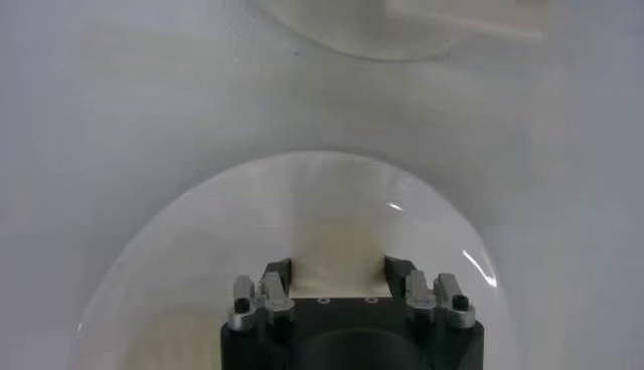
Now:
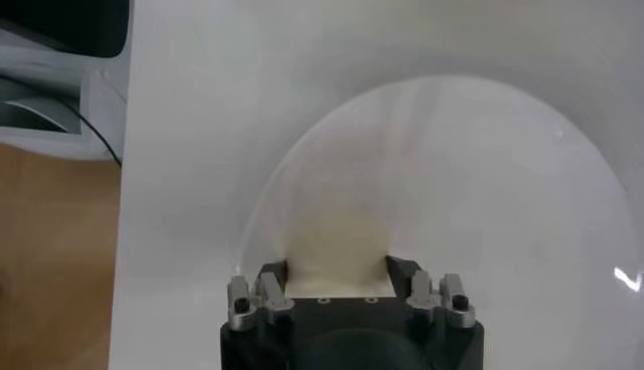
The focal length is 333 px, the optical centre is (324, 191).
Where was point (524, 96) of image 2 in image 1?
[388, 167]
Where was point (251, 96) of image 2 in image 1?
[97, 174]
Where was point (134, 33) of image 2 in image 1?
out of view
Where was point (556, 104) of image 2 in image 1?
[429, 167]
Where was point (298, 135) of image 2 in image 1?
[153, 214]
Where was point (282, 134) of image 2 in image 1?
[134, 214]
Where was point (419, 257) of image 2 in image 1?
hidden
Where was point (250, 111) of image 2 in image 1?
[96, 191]
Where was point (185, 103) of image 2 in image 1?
[14, 185]
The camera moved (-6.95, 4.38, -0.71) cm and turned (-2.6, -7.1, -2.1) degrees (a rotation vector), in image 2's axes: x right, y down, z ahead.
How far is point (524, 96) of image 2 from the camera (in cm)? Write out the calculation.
Match in image 1: (388, 167)
Lens distortion: small
With the camera's turn undone = (388, 167) rotated by (2.6, 7.1, 2.1) degrees = (434, 154)
Shift in x = 434 - 524 = -90 px
Pixels from centre = 434 - 324 = 110 px
Depth = (focal length · move right - pixels from centre · move ahead) / shift = (333 · (-6.95) - 110 · (-0.71)) / (-90) = (-2314.35 - (-78.1)) / (-90) = -2236.25 / (-90) = 24.8 cm
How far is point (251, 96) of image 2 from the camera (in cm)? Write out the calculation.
Match in image 1: (97, 174)
Lens distortion: small
With the camera's turn undone = (97, 174) rotated by (2.6, 7.1, 2.1) degrees = (153, 154)
Shift in x = 153 - 251 = -98 px
Pixels from centre = 153 - 324 = -171 px
Depth = (focal length · move right - pixels from centre · move ahead) / shift = (333 · (-6.95) - (-171) · (-0.71)) / (-98) = (-2314.35 - 121.41) / (-98) = -2435.76 / (-98) = 24.9 cm
